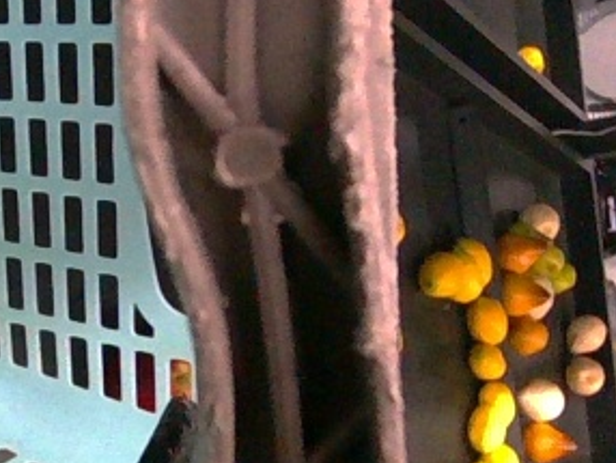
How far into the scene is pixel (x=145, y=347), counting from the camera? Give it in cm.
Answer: Its depth is about 27.8 cm.
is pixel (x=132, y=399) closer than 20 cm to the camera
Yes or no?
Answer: no
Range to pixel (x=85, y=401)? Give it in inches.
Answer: It's 11.7 in away.
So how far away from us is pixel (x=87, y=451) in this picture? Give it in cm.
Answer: The depth is 29.3 cm.
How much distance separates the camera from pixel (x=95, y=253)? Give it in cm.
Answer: The camera is 28.1 cm from pixel (x=95, y=253).
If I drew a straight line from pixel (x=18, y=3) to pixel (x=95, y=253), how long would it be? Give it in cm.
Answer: Around 8.6 cm, point to point.
